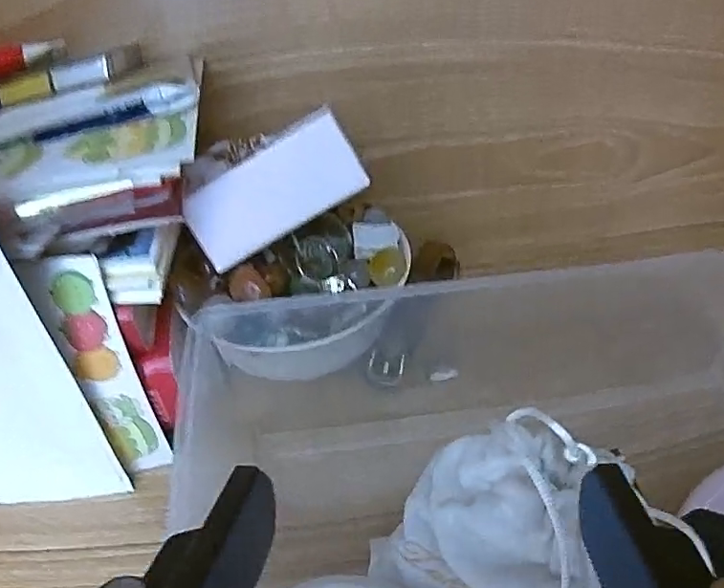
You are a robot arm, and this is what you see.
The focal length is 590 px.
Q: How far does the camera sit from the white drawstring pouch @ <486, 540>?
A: around 14.7 cm
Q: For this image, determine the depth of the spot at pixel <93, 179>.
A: around 16.7 cm
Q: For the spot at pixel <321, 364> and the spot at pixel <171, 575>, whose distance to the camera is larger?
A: the spot at pixel <321, 364>
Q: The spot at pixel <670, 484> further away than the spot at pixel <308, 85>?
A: no
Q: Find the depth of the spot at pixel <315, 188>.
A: around 22.5 cm
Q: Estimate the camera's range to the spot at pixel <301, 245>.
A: around 24.2 cm
